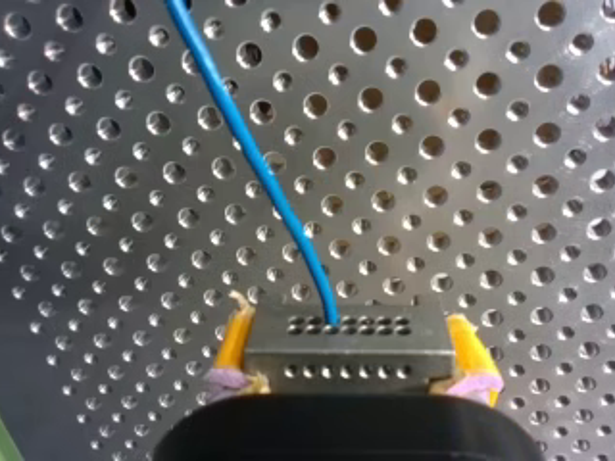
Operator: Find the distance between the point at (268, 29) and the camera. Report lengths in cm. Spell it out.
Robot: Twenty centimetres.
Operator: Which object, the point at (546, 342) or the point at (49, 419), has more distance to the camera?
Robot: The point at (49, 419).
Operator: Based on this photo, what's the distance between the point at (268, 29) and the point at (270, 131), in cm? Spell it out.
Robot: Four centimetres.
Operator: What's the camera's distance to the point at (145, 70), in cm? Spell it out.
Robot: Twenty-two centimetres.
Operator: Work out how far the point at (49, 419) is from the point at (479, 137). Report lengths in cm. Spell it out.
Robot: Twenty-six centimetres.
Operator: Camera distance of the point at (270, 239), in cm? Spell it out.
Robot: Twenty-four centimetres.
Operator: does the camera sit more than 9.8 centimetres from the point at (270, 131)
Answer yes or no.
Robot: Yes.
